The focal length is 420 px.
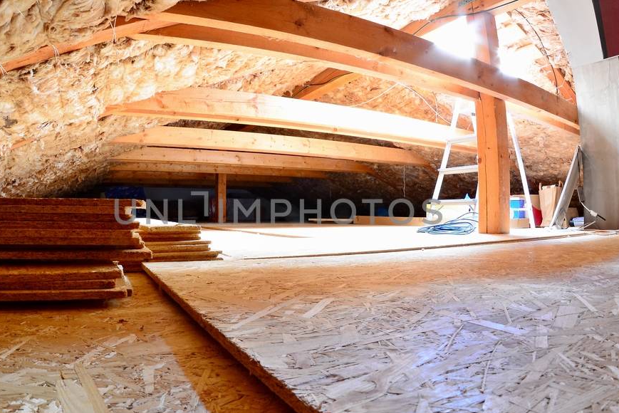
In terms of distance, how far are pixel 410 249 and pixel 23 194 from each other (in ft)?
18.2

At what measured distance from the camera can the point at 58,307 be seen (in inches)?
51.2

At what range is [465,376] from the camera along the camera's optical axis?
2.32 ft

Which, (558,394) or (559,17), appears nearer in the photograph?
(558,394)

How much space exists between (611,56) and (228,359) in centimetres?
324

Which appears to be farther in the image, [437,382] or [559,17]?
[559,17]

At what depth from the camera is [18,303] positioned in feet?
4.32

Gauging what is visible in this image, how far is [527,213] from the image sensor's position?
5.51 meters

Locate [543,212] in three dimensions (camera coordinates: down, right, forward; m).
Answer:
(0.09, 3.16, 6.04)

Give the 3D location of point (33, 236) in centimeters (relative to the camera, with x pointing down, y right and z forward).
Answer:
(12, -106, 151)

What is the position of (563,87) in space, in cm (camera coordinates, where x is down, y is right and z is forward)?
(-146, 306, 543)

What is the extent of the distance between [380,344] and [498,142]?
12.0ft

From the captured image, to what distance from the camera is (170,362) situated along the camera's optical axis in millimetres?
886

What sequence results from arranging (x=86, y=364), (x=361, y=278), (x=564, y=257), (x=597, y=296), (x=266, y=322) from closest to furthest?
(x=86, y=364), (x=266, y=322), (x=597, y=296), (x=361, y=278), (x=564, y=257)

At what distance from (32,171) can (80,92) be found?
9.25 feet

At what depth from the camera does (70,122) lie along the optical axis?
11.3 ft

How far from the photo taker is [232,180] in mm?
9481

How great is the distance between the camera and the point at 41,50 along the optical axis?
2382 mm

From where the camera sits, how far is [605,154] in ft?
14.9

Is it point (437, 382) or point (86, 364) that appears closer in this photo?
point (437, 382)

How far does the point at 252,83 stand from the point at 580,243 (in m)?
3.44

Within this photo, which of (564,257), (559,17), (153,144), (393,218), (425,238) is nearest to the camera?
(564,257)

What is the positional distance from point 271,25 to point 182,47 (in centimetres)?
92
